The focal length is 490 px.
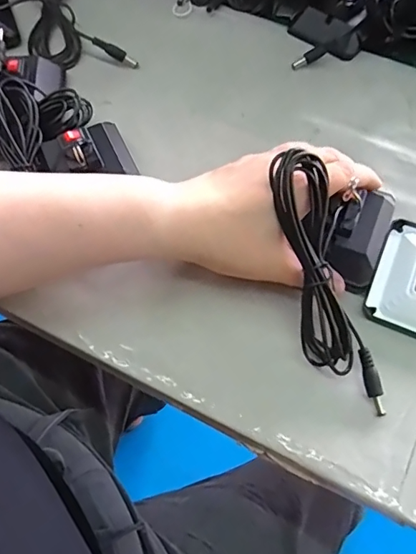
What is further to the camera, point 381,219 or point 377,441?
point 381,219

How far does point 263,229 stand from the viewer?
289mm

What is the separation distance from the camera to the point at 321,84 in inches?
16.41

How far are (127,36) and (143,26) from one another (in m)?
0.020

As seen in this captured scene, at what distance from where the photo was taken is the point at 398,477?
0.280 metres

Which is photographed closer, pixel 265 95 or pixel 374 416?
pixel 374 416

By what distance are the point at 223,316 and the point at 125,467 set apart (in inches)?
29.58

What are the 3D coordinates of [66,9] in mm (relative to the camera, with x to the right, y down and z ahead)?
(-127, -241, 445)

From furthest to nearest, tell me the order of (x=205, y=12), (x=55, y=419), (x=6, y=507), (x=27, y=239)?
(x=205, y=12) → (x=55, y=419) → (x=27, y=239) → (x=6, y=507)

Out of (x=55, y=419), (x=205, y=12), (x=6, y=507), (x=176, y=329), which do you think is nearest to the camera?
(x=6, y=507)

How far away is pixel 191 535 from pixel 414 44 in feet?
1.568

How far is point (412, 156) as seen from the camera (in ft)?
1.251

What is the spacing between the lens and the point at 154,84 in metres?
0.419

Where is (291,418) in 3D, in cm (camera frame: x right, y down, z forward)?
(5.0, 8.6, 29.8)

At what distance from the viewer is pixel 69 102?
371 mm

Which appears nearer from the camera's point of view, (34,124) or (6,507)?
(6,507)

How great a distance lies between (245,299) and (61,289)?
0.410 ft

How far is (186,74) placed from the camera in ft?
1.395

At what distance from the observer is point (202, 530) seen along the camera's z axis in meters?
0.433

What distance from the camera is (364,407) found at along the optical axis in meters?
0.297

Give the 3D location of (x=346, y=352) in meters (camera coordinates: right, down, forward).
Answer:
(0.083, 0.045, 0.297)

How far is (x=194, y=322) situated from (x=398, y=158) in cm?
20.5
